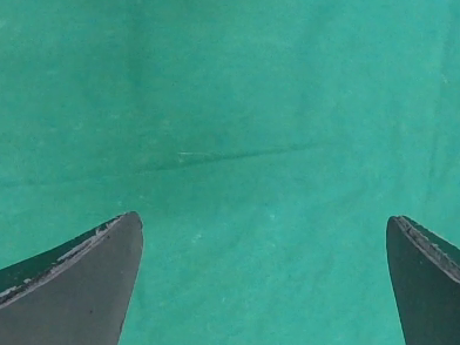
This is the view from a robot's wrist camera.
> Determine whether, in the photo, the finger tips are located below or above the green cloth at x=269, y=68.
The finger tips appear below the green cloth at x=269, y=68 in the photo.
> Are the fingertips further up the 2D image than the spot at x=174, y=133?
No.
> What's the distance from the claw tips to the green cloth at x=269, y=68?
I estimate 151 mm.
